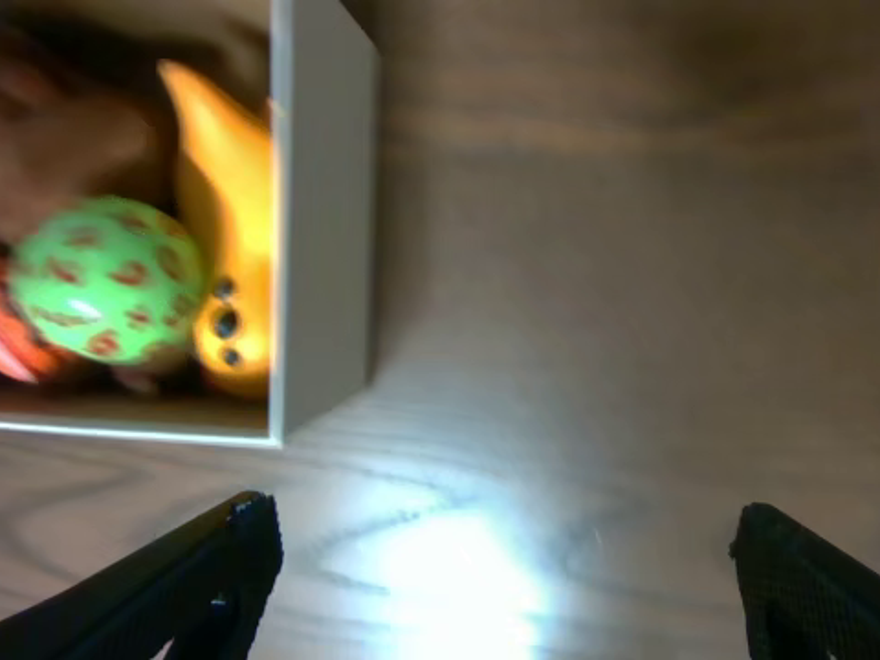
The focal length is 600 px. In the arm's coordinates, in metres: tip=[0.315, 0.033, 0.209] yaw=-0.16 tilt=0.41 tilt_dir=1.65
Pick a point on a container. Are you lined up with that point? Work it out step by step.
Container: at (327, 220)
Going straight down, the gripper lands at: (546, 383)
Offset right in the image ≈ -0.092 m
Offset up in the image ≈ 0.075 m
Image right, in the arm's axes = (cos(yaw), sin(yaw)) = (cos(-0.16), sin(-0.16)) = (0.987, -0.159)
Image up, in the arm's axes = (-sin(yaw), cos(yaw)) = (0.159, 0.987)
Move = offset right · image right + offset up · image up = -0.092 · (0.987, -0.159) + 0.075 · (0.159, 0.987) = (-0.079, 0.089) m
New position = tip + move = (0.315, 0.033) + (-0.079, 0.089) = (0.236, 0.122) m
Distance to move = √((-0.079)² + 0.089²) = 0.119 m
Lined up (within 0.02 m)? 0.119 ≥ 0.02, so no
